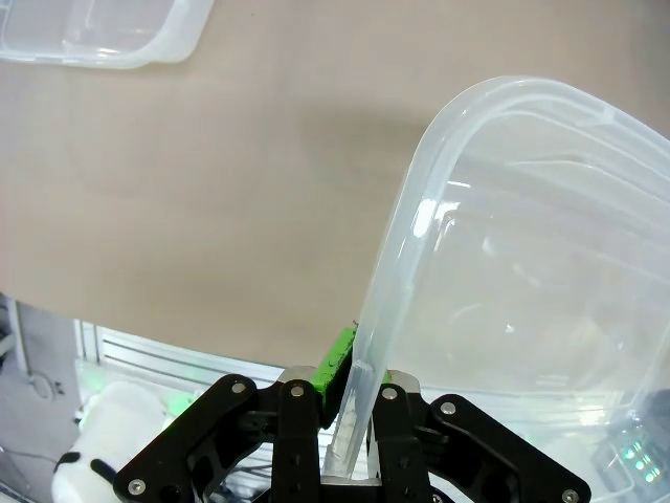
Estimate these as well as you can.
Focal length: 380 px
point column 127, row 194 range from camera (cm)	31
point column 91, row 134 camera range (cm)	30
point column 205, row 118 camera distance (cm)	31
